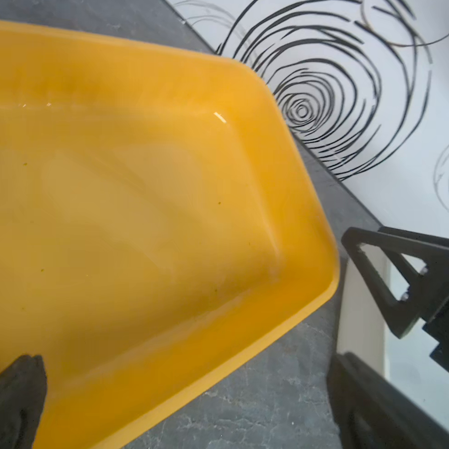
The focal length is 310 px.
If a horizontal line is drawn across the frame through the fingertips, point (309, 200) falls above it.
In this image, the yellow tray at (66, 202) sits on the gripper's left.
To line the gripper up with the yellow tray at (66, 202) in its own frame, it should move 9.6 cm left and 3.3 cm down.
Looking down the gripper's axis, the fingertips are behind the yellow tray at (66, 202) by 16.0 cm.
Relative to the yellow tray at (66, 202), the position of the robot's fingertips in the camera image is lower.
